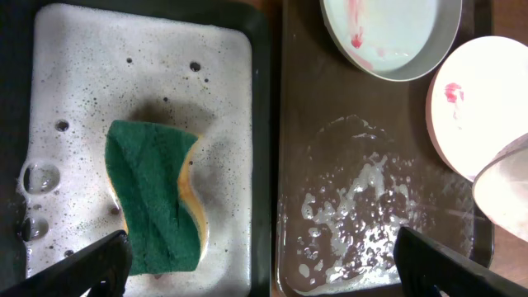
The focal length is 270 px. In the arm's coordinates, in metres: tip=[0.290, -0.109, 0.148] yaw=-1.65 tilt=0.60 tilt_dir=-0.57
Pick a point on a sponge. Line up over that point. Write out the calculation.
Sponge: pixel (157, 194)
Where the gripper would land: (212, 196)
Gap right in the picture ≈ -0.045 m
Gap up in the picture ≈ 0.005 m
Picture right, in the arm's axes = (cos(yaw), sin(yaw)) = (cos(-1.65), sin(-1.65)) = (-0.079, -0.997)
Picture up, in the arm's axes = (-sin(yaw), cos(yaw)) = (0.997, -0.079)
Move = gap right × picture right + gap up × picture up = -0.045 × (-0.079, -0.997) + 0.005 × (0.997, -0.079) = (0.009, 0.044) m
Goal = tip + move = (0.290, -0.109) + (0.009, 0.044) = (0.299, -0.065) m
Distance to move = √(0.009² + 0.044²) = 0.045 m
Already lined up (within 0.02 m)? 0.045 ≥ 0.02, so no
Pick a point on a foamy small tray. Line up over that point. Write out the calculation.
Foamy small tray: pixel (148, 33)
Where the gripper would land: (212, 196)
Gap right in the picture ≈ -0.059 m
Gap up in the picture ≈ 0.142 m
Picture right, in the arm's axes = (cos(yaw), sin(yaw)) = (cos(-1.65), sin(-1.65)) = (-0.079, -0.997)
Picture up, in the arm's axes = (-sin(yaw), cos(yaw)) = (0.997, -0.079)
Move = gap right × picture right + gap up × picture up = -0.059 × (-0.079, -0.997) + 0.142 × (0.997, -0.079) = (0.146, 0.048) m
Goal = tip + move = (0.290, -0.109) + (0.146, 0.048) = (0.436, -0.061) m
Distance to move = √(0.146² + 0.048²) = 0.154 m
Already lined up (within 0.02 m)? 0.154 ≥ 0.02, so no
